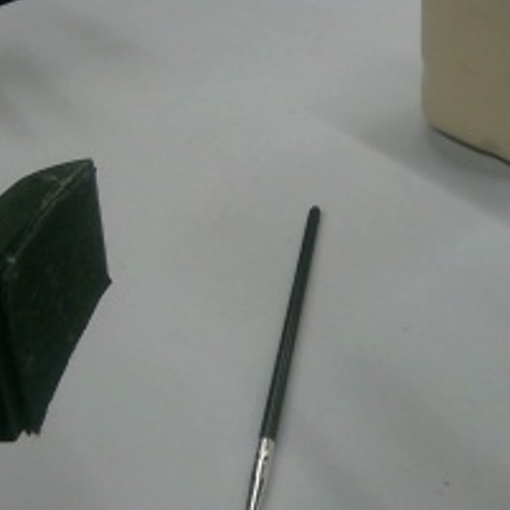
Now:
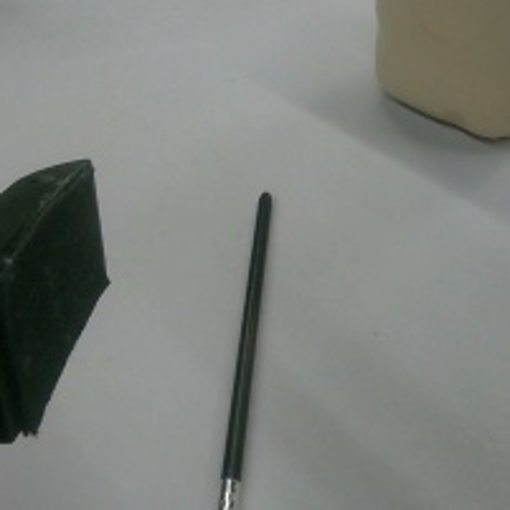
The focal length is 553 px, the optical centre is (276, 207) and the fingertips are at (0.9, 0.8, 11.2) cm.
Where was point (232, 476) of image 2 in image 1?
[268, 436]
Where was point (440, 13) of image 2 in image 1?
[475, 52]
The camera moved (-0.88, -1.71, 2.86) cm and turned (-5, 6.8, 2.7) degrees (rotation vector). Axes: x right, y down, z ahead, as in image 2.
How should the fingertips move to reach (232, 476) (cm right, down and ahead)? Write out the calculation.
Same point in image 1: (268, 436)
Lens distortion: small
Corrected for the turn = (268, 436) rotated by (5, -6.8, -2.7) degrees = (213, 384)
Shift in y = 384 - 476 = -92 px
Pixels from centre = 384 - 207 = 177 px
Depth = (focal length * move down - pixels from centre * move ahead) / shift = (553 * (-1.71) - 177 * 2.86) / (-92) = (-945.63 - 506.22) / (-92) = -1451.85 / (-92) = 15.8 cm
Right of the camera = (x - centre x) * depth / focal length = (232 - 276) * 15.8 / 553 = -1.3 cm
Down from the camera = (y - centre y) * depth / focal length = (476 - 207) * 15.8 / 553 = 7.7 cm
Offset = (right, down, depth) - fingertips = (-1.3, 7.7, 15.8) - (0.9, 0.8, 11.2) = (-2.2, 6.9, 4.6) cm
Would the fingertips close on that exact spot? no
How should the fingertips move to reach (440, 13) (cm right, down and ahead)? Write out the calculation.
Same point in image 1: (475, 52)
Lens distortion: small
Corrected for the turn = (475, 52) rotated by (5, -6.8, -2.7) degrees = (400, -3)
Shift in x = 400 - 440 = -40 px
Pixels from centre = 400 - 276 = 124 px
Depth = (focal length * move right - pixels from centre * move ahead) / shift = (553 * (-0.88) - 124 * 2.86) / (-40) = (-486.64 - 354.64) / (-40) = -841.28 / (-40) = 21.0 cm
Right of the camera = (x - centre x) * depth / focal length = (440 - 276) * 21.0 / 553 = 6.2 cm
Down from the camera = (y - centre y) * depth / focal length = (13 - 207) * 21.0 / 553 = -7.4 cm
Offset = (right, down, depth) - fingertips = (6.2, -7.4, 21.0) - (0.9, 0.8, 11.2) = (5.3, -8.2, 9.8) cm
Would the fingertips close on that exact spot? no
